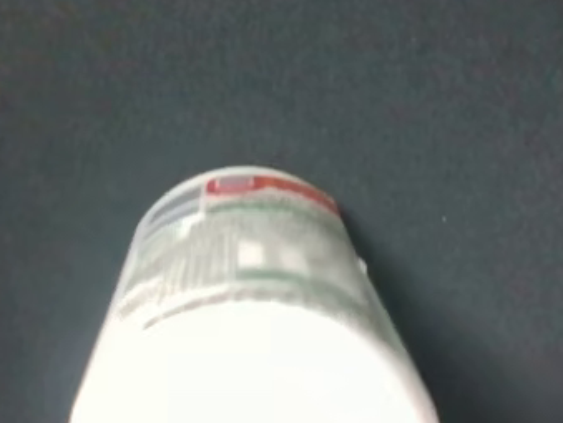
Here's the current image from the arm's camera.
Distance from the bottle at (259,420) to point (421,160) (inches)? Round it.
5 inches.

From the camera's point of view, is the bottle at (259,420) or point (102,247) farther away?
Point (102,247).

Tell me how far into the scene point (253,0) sits, measured from the camera. Report lengths in inches. Round it.
9 inches.

